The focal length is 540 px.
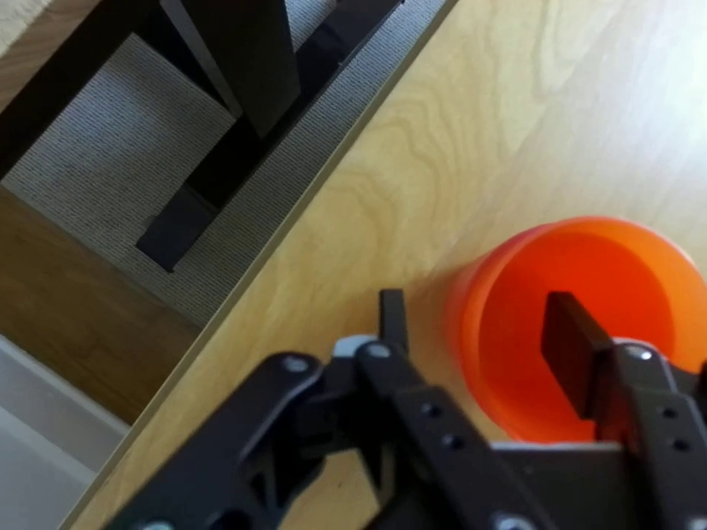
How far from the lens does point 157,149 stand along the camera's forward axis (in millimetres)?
1016

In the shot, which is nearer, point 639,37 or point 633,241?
point 633,241

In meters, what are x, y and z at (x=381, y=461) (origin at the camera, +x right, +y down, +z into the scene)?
(0.006, 0.039, 0.107)

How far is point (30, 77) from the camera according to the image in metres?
0.311

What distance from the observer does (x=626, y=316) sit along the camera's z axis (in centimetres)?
19.0

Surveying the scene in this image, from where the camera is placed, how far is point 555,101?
0.261m

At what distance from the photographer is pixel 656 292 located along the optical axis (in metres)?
0.174

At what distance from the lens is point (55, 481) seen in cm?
79.9

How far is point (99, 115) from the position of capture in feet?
3.329

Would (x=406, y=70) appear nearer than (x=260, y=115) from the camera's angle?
Yes

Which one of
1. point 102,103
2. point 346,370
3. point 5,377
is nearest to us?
point 346,370

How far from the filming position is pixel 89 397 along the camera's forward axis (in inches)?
40.26

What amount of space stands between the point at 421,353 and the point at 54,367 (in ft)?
3.198

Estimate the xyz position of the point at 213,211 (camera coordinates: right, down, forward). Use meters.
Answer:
(-0.231, -0.089, 0.909)

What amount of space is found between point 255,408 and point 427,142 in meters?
0.187

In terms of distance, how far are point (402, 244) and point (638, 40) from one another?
0.511ft

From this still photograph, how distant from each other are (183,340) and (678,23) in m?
0.937

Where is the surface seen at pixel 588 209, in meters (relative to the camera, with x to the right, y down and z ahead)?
(0.116, -0.027, 0.261)

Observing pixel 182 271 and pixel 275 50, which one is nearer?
pixel 275 50

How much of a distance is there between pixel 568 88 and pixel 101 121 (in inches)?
37.76

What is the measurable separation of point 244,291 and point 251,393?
0.516 ft

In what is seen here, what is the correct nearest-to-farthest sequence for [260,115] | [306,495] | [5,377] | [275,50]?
[306,495]
[275,50]
[260,115]
[5,377]

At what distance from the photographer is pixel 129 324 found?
1.023 meters
